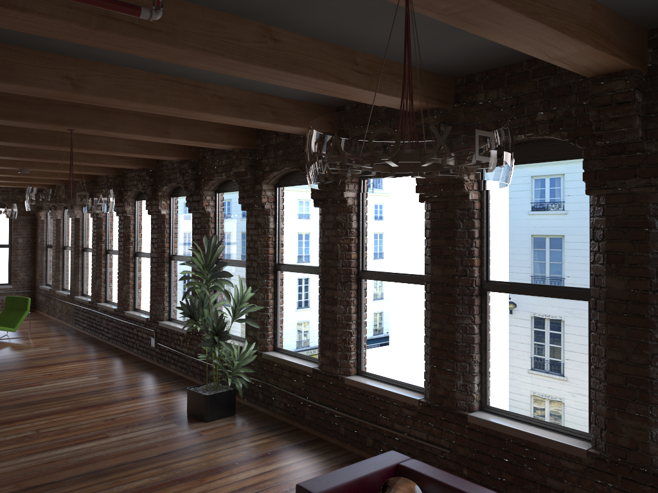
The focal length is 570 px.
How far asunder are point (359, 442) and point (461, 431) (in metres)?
1.26

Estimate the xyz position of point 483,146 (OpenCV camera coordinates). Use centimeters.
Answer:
(52, -25, 190)

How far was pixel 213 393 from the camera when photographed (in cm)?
646

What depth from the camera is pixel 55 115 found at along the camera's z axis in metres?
5.42

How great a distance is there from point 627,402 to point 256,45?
126 inches

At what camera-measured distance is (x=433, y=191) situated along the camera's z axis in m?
2.59

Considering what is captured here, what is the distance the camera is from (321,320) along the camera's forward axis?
234 inches

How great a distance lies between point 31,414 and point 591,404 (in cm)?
596

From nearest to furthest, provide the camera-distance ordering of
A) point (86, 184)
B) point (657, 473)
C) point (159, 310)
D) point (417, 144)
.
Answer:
point (417, 144) → point (657, 473) → point (159, 310) → point (86, 184)

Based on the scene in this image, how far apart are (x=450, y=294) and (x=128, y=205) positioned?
7217 mm

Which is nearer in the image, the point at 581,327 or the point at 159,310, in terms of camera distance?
the point at 581,327

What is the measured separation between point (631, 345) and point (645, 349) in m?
0.08

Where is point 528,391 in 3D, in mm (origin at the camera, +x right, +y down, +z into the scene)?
(1514, 1304, 4318)

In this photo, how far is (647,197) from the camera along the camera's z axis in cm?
354

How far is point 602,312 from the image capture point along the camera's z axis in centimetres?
377

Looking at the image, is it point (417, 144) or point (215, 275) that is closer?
point (417, 144)

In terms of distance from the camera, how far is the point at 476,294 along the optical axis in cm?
460

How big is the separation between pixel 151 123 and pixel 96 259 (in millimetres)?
6256

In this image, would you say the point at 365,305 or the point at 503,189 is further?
the point at 365,305

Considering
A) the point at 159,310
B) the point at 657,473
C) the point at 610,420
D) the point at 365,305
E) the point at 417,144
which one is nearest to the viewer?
the point at 417,144

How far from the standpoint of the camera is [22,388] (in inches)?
300

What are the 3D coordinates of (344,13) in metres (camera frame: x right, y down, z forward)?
(0.09, -1.19, 3.27)

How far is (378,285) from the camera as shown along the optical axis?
5.55 m
